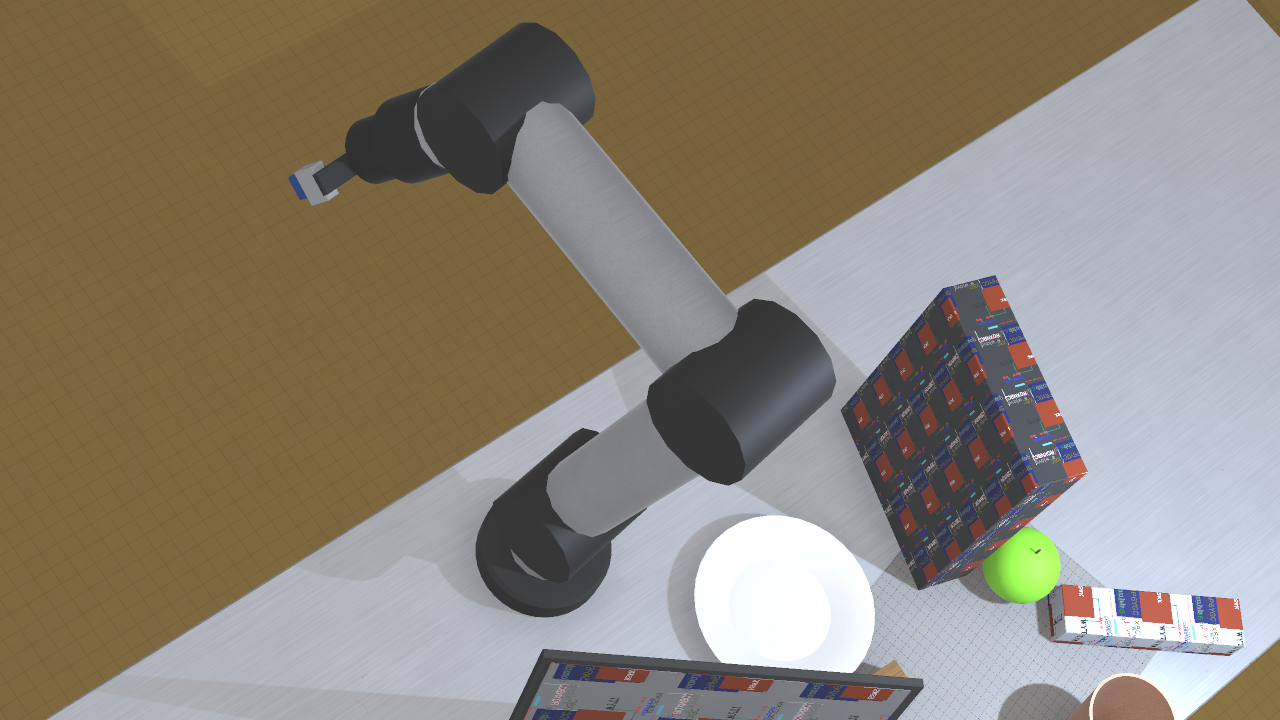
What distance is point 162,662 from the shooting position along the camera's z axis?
1872mm

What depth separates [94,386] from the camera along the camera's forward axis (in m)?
2.721

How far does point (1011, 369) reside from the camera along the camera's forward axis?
6.214ft

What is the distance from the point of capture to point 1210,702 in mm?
2942

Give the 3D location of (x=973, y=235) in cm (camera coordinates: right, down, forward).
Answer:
(36.8, -13.7, 229.8)

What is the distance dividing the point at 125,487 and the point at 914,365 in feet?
3.798

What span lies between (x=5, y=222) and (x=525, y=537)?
48.53 inches

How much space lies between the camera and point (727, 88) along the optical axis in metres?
3.181

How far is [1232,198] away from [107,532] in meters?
1.441

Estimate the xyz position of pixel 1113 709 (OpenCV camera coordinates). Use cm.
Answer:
(46.7, 34.5, 205.3)

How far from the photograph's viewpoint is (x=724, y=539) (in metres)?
2.042

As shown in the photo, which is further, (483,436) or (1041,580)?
(483,436)

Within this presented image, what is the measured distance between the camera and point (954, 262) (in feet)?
7.469

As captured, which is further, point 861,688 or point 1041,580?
point 1041,580

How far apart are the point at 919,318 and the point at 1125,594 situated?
38.8 cm

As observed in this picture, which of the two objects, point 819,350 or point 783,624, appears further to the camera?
point 783,624

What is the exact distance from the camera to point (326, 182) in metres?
1.740

